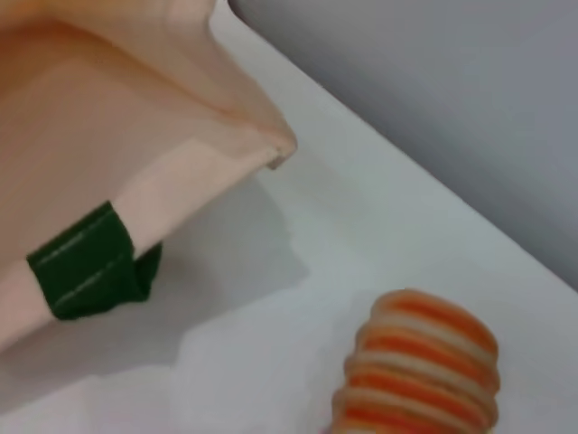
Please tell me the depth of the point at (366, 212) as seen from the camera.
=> 30.5 cm
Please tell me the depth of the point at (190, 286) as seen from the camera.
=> 26.8 cm
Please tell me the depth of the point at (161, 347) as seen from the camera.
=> 24.9 cm
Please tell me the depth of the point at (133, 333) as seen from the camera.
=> 25.1 cm
